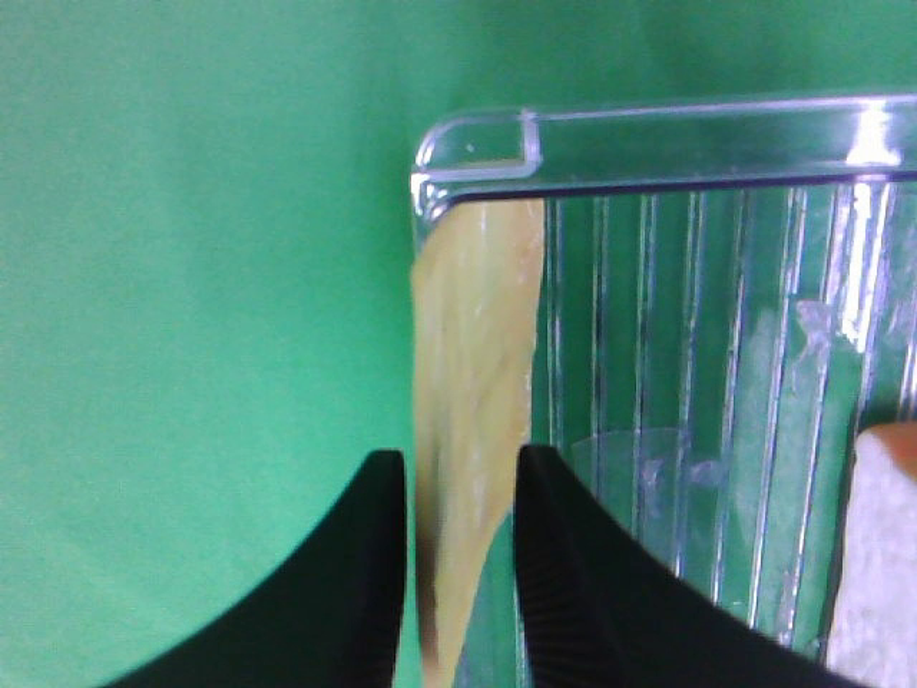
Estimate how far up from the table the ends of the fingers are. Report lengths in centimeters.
6.4 centimetres
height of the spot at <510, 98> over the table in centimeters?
0.0 centimetres
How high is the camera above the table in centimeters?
16.8 centimetres
